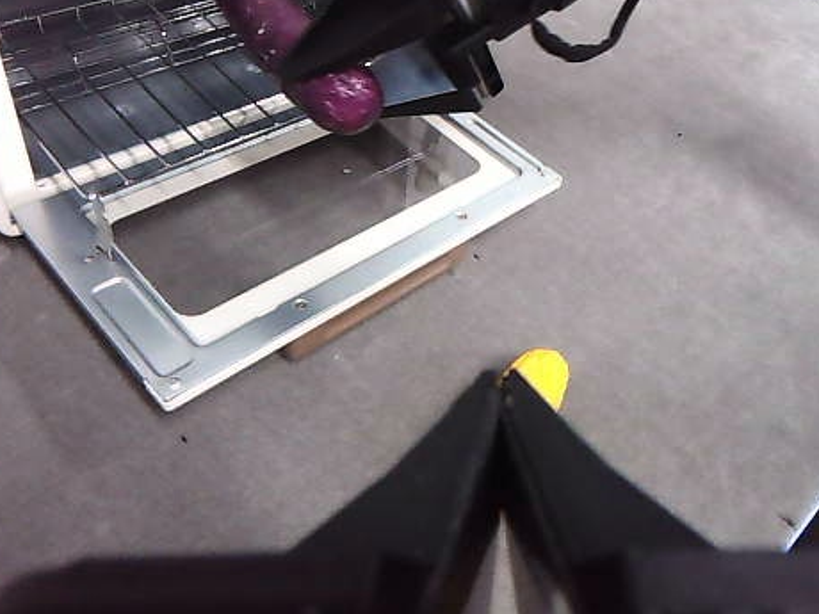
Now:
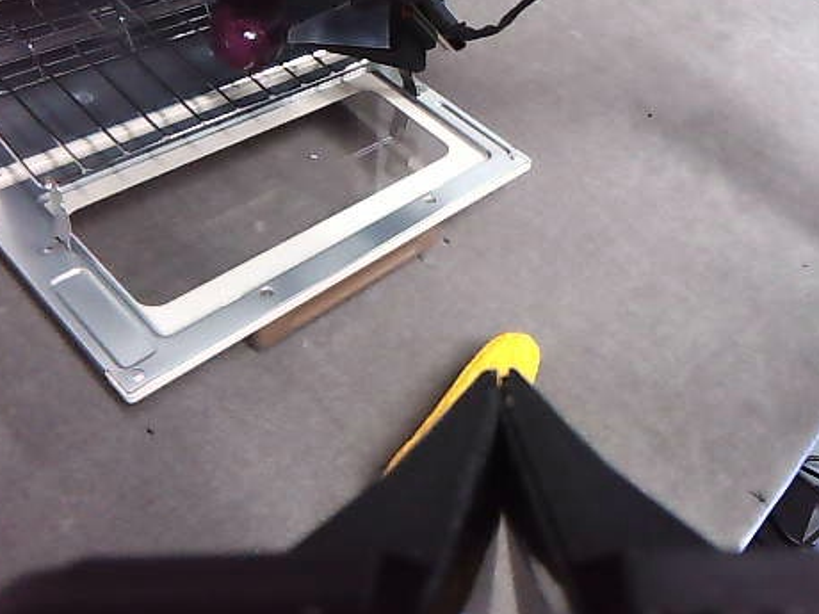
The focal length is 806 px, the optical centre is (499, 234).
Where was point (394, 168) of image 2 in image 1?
[424, 183]
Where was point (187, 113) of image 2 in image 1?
[226, 126]
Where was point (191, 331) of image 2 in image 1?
[227, 342]
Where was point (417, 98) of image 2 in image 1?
[449, 115]
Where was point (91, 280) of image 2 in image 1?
[131, 289]
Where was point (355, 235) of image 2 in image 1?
[387, 250]
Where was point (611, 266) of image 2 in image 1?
[640, 284]
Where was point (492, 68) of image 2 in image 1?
[521, 85]
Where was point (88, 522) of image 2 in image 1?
[123, 527]
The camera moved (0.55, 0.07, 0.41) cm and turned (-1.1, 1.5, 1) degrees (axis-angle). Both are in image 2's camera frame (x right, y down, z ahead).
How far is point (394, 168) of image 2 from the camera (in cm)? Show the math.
Match in image 1: (424, 183)
Lens distortion: small
Without the rotation = (424, 183) rotated by (1.1, -1.5, -1) degrees = (402, 169)
Parallax in x = 402 - 394 = 8 px, too small to triangulate
Estimated depth ~ 58.7 cm
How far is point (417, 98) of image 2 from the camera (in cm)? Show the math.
Match in image 1: (449, 115)
Lens distortion: small
Without the rotation = (449, 115) rotated by (1.1, -1.5, -1) degrees = (425, 100)
Parallax in x = 425 - 417 = 8 px, too small to triangulate
Estimated depth ~ 57.5 cm
